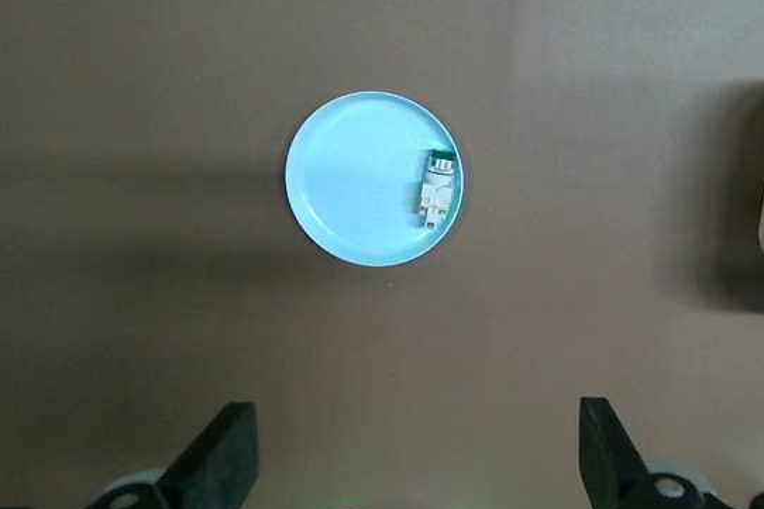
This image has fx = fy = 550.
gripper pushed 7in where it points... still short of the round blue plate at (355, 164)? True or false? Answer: True
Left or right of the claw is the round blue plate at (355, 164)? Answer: left
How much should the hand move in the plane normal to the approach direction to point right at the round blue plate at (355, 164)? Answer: Left 3.8in; up 2.7in
